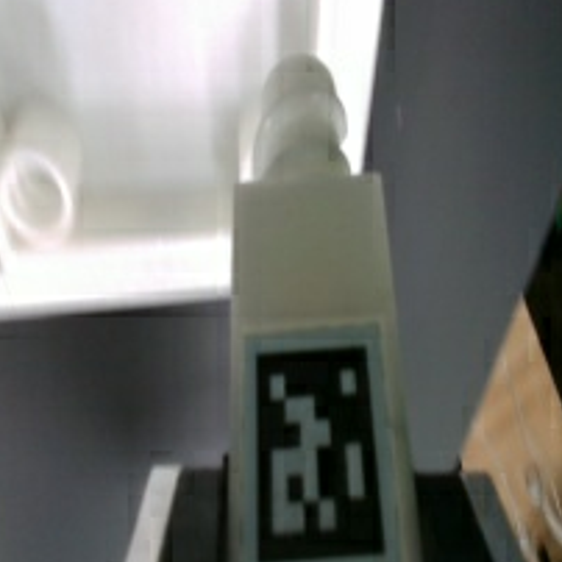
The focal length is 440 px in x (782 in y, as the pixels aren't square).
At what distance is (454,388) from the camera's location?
1.306ft

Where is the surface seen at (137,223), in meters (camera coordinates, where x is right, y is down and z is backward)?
(-0.075, -0.017, -0.231)

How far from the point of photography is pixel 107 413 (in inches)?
13.70

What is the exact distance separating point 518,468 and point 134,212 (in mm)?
2384

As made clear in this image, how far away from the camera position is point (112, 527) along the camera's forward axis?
1.412 feet

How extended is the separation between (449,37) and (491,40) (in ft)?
0.082

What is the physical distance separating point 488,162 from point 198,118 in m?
0.183

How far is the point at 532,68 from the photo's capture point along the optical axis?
0.253 meters

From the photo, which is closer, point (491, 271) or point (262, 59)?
point (262, 59)

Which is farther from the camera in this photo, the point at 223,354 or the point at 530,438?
the point at 530,438

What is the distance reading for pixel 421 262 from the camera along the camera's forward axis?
1.035 feet

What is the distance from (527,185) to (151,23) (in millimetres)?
245

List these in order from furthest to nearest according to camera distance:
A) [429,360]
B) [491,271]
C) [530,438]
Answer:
[530,438]
[429,360]
[491,271]

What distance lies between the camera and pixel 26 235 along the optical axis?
22.4 cm

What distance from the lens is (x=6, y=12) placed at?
0.198 metres

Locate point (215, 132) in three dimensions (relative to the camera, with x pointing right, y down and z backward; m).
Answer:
(-0.036, -0.046, -0.240)

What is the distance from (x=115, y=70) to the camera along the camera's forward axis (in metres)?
0.218

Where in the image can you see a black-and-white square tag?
(321, 440)
